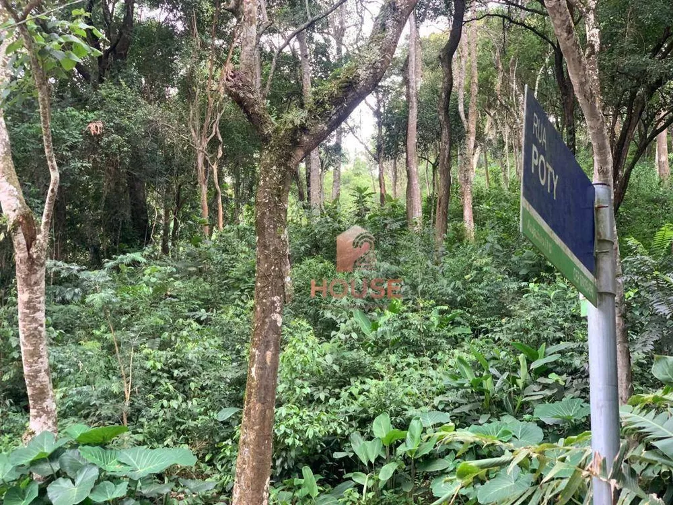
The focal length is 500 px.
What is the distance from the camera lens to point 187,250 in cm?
1036

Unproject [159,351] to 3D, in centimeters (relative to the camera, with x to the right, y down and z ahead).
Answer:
(-205, 114, 581)

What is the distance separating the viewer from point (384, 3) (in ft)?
14.0

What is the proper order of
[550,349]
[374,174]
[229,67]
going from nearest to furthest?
[229,67]
[550,349]
[374,174]

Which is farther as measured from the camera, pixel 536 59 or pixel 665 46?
pixel 536 59

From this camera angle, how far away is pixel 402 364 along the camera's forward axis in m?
5.37

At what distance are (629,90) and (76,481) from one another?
1017 cm

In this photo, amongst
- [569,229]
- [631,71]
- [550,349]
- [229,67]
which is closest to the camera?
[569,229]

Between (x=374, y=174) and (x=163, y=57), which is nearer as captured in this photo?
(x=163, y=57)

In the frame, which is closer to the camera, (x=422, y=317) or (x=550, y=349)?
(x=550, y=349)

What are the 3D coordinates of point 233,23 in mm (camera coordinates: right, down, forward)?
(-2815, -6267, 13797)

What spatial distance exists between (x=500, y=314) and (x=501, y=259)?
1.86 m

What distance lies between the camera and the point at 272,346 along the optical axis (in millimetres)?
3531

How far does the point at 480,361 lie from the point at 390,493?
1585 mm

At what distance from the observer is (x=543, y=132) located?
1.18m

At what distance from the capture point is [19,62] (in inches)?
161

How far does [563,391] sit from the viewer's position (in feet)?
15.0

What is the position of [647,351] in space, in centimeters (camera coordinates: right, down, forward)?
(242, 77, 391)

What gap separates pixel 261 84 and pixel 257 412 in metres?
12.5

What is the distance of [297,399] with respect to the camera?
189 inches

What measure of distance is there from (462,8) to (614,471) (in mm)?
9540

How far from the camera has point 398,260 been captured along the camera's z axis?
9133 millimetres

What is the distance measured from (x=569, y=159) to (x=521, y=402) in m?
3.75
